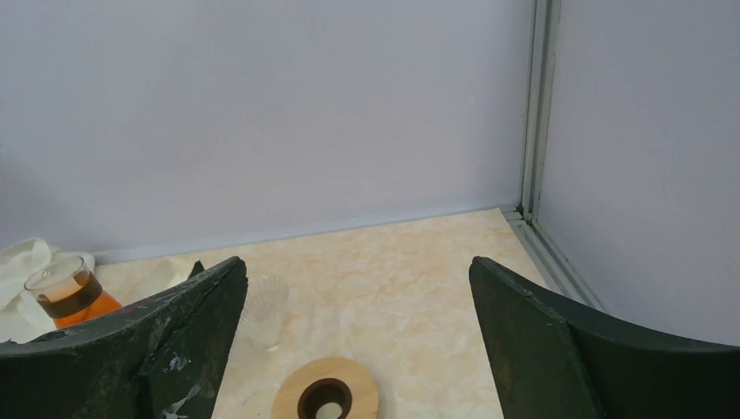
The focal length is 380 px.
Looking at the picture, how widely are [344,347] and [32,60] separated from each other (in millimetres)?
660

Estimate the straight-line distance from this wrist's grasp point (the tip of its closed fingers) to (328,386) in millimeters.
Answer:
338

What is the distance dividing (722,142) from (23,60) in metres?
0.916

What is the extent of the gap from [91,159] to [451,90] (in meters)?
0.659

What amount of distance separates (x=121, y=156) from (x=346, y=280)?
1.542ft

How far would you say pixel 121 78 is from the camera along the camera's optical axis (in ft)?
2.007

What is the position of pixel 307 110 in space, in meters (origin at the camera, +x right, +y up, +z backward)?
(-0.108, 0.176, -0.652)

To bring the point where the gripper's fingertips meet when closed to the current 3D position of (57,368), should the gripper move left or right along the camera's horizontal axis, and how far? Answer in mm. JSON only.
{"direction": "left", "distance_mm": 44}

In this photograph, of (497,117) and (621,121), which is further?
(497,117)

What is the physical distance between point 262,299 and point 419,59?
467mm

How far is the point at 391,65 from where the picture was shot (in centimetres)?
62.1

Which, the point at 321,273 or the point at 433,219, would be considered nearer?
the point at 321,273

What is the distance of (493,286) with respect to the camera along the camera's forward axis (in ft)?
0.408

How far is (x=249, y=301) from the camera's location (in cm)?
60.6

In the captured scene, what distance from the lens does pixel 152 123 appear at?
65.2 centimetres

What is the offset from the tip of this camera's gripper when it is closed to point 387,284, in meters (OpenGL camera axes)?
(0.030, -0.093, -0.449)

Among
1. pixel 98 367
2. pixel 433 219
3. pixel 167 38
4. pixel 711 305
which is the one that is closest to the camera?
pixel 98 367

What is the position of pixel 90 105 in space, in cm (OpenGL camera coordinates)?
(-47.4, 18.1, -63.1)

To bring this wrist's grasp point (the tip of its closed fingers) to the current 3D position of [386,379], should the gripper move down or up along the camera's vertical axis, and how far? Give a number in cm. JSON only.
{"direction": "down", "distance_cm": 18.2}

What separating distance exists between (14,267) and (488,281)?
87.7cm

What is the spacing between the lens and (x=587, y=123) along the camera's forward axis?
21.09 inches

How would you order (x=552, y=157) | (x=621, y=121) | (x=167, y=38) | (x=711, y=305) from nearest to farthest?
(x=711, y=305) → (x=621, y=121) → (x=167, y=38) → (x=552, y=157)

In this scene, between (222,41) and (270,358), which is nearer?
(270,358)

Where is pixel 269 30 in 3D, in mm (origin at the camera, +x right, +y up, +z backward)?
(-158, 282, -585)

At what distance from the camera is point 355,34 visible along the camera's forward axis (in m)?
0.594

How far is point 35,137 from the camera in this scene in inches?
25.79

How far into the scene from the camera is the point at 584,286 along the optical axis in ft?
1.875
